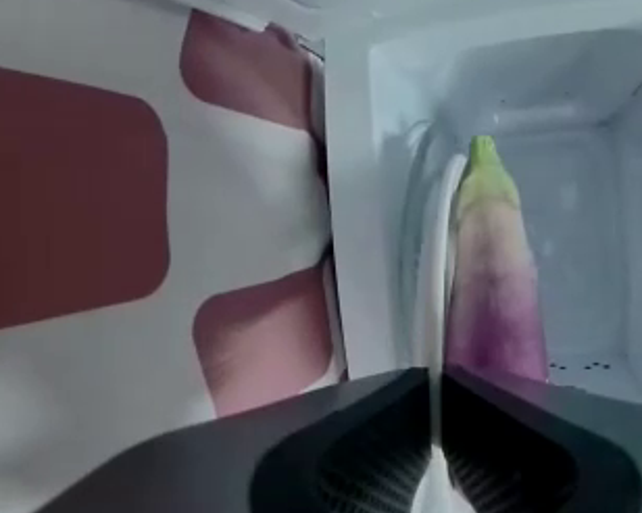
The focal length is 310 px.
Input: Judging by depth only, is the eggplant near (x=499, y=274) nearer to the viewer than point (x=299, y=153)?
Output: yes
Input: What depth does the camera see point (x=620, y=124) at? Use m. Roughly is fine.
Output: Close to 0.20 metres.
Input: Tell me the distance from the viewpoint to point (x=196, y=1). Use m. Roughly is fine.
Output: Maybe 0.10 metres.
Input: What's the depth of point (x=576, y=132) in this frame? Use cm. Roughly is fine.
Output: Close to 25 centimetres.
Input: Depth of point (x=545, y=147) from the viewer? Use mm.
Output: Depth: 275 millimetres.
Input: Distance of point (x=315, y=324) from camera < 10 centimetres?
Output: no
